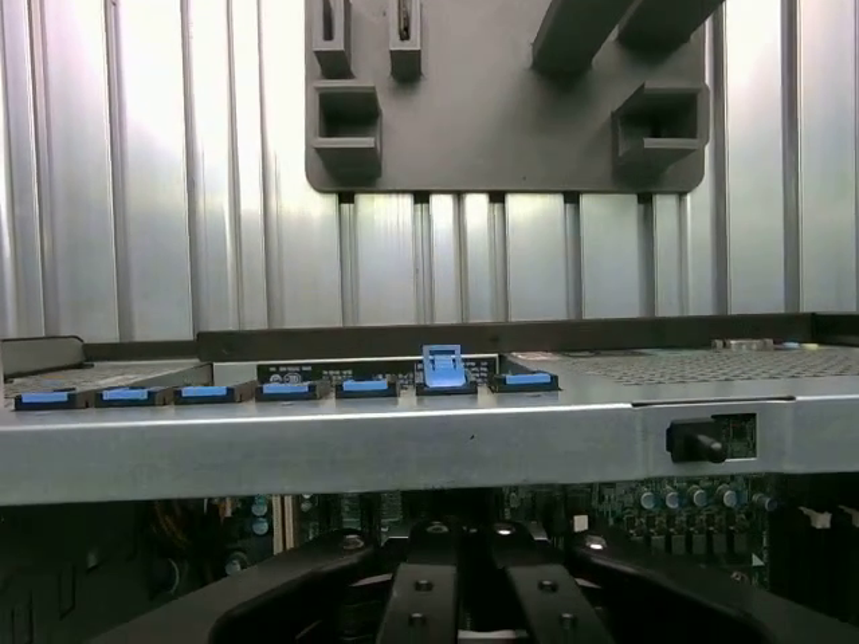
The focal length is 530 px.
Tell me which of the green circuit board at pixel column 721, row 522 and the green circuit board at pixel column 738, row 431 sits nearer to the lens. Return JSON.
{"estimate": "green circuit board at pixel column 738, row 431"}

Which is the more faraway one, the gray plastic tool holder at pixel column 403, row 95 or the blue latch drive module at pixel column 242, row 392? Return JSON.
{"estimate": "gray plastic tool holder"}

